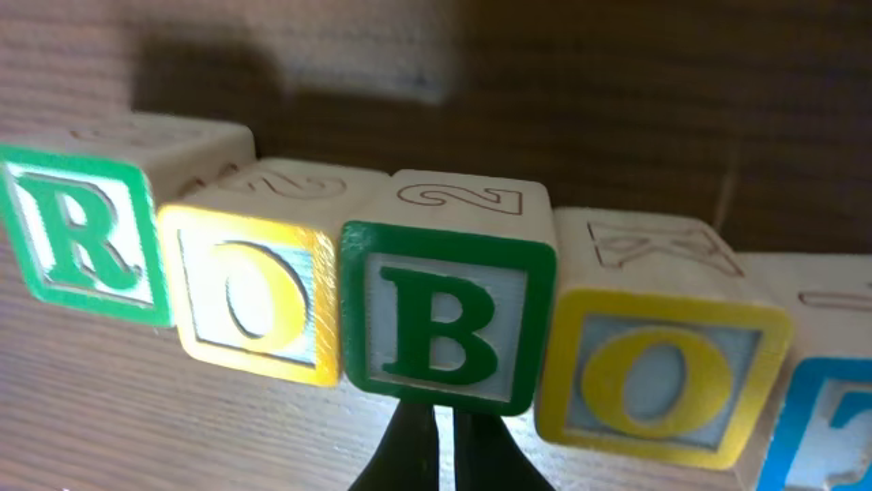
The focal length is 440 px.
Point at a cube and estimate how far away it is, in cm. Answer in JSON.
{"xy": [250, 232], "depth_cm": 6.4}
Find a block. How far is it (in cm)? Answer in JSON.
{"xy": [450, 259], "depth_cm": 5.9}
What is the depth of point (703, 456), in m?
0.065
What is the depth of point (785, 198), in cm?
7.7
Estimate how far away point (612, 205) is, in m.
0.083
